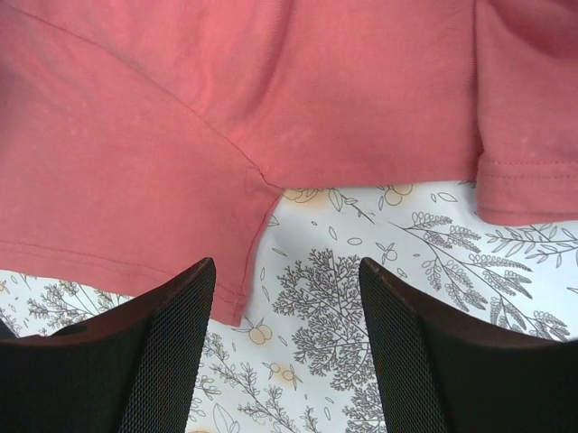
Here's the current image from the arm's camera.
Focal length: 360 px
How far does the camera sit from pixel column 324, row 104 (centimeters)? 17.5 cm.
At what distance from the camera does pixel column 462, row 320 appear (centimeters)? 8.3 cm.
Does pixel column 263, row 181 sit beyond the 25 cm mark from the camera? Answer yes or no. No.
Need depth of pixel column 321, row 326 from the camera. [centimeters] 20.0 cm.
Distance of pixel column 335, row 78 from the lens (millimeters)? 171 mm.
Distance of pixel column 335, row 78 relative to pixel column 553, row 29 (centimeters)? 8.9 cm.
